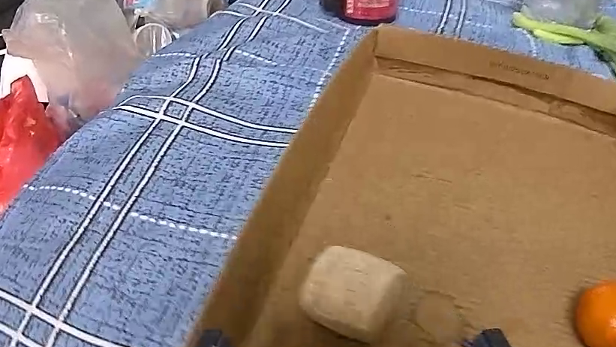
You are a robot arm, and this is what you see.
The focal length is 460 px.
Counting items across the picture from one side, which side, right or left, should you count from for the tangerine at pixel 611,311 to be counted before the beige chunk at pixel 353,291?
right

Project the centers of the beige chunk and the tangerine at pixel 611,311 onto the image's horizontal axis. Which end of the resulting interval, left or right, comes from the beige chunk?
left

